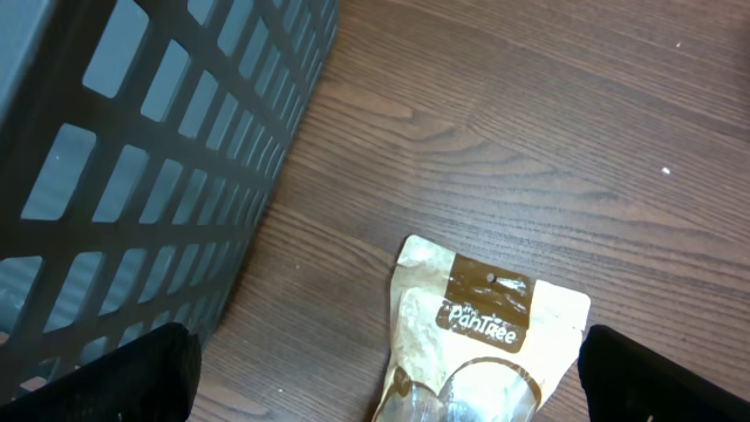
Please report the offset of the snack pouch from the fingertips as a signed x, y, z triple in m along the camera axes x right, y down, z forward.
[0.089, 0.055, 0.205]
